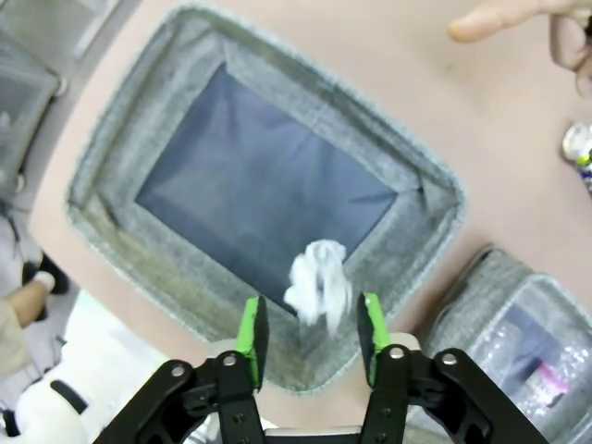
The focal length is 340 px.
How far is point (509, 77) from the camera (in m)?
0.281
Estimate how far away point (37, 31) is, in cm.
112.9
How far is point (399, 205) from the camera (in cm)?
30.1
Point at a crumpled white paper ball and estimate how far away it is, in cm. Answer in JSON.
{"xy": [316, 278], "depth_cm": 29.8}
